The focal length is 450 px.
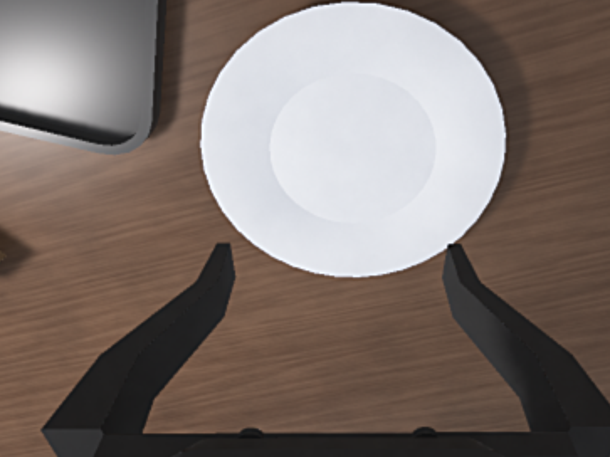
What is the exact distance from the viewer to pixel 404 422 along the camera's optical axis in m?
0.518

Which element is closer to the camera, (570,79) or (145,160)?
(570,79)

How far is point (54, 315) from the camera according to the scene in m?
0.453

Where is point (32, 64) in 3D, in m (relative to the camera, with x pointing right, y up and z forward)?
(-0.176, 0.108, 0.307)

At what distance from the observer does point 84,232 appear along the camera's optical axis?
1.284 ft

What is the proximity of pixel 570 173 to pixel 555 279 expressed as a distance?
107mm

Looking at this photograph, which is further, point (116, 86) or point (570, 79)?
point (116, 86)

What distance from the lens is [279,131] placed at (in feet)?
1.040

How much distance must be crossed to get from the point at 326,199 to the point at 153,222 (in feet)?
0.470

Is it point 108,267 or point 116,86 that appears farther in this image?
point 108,267

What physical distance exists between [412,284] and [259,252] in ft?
0.449

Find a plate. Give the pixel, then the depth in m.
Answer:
(353, 140), 0.315 m

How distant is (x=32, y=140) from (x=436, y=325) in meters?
0.365

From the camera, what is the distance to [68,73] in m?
0.308

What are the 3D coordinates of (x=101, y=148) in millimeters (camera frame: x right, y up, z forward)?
(-139, 56, 325)

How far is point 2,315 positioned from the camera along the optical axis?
0.458 metres

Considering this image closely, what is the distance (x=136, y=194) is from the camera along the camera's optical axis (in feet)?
1.195

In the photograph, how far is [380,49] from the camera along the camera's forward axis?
27.0 cm

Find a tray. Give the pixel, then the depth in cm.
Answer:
[46,4], 28.3 cm
